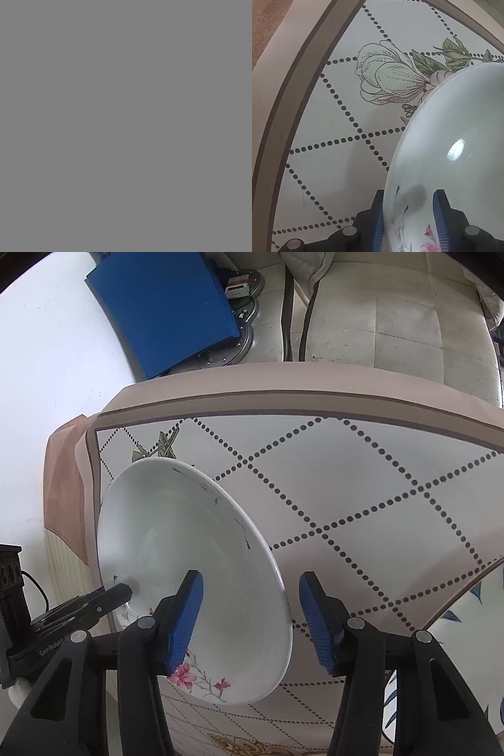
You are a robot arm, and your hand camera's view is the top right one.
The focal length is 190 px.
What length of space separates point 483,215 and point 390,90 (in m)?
0.130

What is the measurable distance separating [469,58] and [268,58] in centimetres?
16.4

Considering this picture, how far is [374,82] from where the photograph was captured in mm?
131

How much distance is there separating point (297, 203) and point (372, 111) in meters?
0.085

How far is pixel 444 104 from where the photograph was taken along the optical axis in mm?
112

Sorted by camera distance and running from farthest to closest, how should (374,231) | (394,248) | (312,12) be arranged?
(312,12)
(394,248)
(374,231)

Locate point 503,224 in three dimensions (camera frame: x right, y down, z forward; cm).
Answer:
(11.3, 8.9, 12.7)

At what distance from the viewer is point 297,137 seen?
0.120 m

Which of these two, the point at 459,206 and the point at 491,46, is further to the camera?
the point at 491,46

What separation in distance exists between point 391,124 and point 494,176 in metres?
0.099

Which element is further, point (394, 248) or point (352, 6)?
point (352, 6)

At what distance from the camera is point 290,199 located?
0.117 m

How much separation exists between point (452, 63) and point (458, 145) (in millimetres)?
68

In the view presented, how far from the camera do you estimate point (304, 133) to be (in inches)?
4.78

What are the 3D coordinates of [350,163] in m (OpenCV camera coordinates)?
(-0.019, 0.025, 0.125)

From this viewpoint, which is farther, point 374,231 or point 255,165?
point 255,165

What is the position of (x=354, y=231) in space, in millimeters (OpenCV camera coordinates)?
(-12, 46, 74)

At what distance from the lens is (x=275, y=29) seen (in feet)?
0.389

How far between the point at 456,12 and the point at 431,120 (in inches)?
4.70

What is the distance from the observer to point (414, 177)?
117mm

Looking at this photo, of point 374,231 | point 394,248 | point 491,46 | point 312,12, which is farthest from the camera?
point 491,46

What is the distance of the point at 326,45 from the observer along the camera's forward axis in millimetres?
126

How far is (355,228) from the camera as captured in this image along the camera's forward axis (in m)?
0.075
